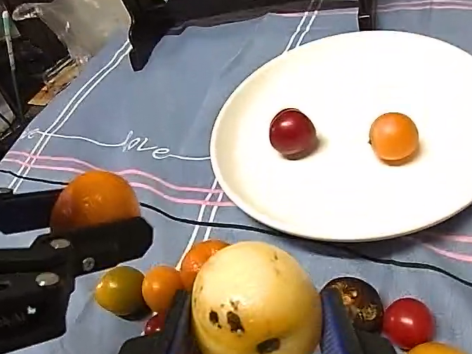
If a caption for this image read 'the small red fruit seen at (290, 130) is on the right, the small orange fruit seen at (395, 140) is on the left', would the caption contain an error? Yes.
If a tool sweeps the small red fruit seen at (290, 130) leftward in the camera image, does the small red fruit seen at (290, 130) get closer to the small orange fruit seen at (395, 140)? No.
